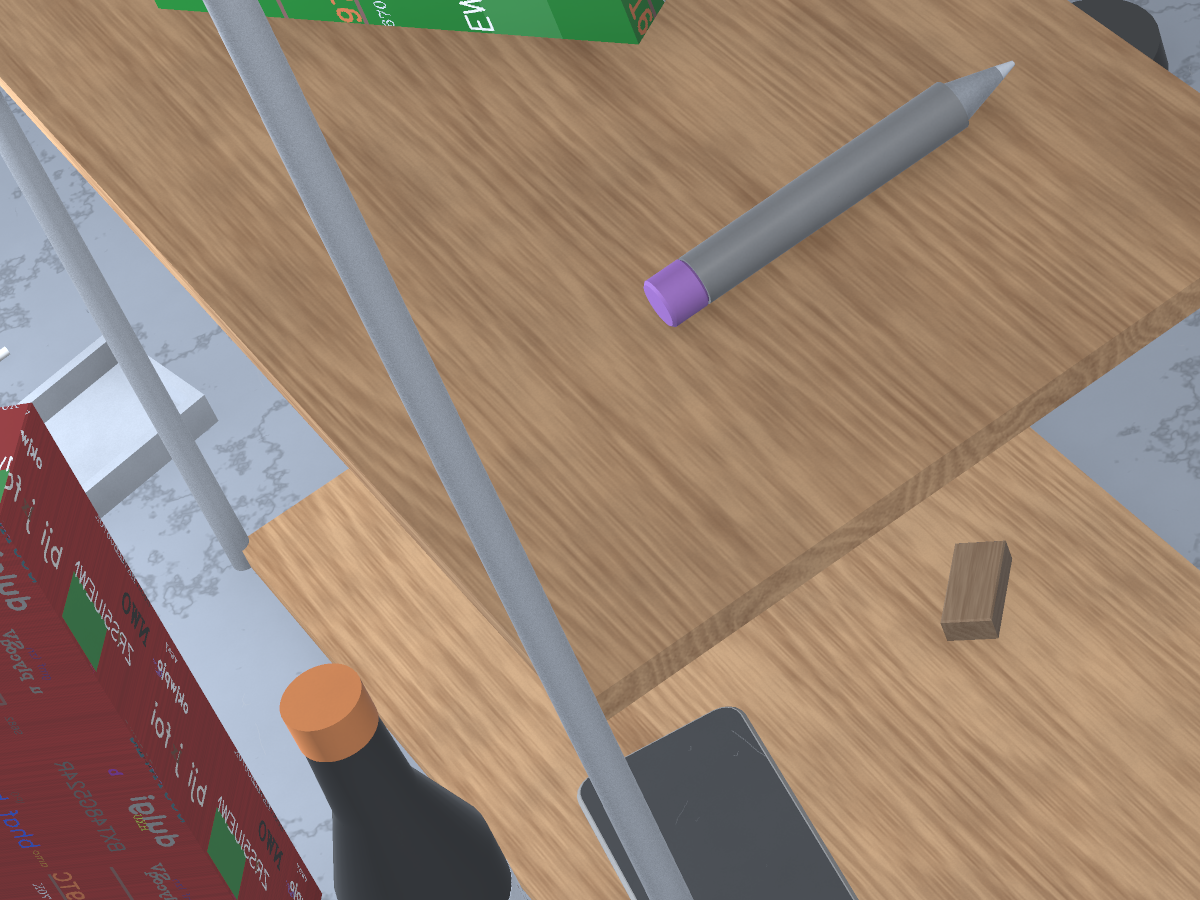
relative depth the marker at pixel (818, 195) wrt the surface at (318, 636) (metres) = -0.42
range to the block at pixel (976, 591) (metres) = 1.56
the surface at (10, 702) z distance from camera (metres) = 1.43
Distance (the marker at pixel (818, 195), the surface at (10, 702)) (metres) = 0.38
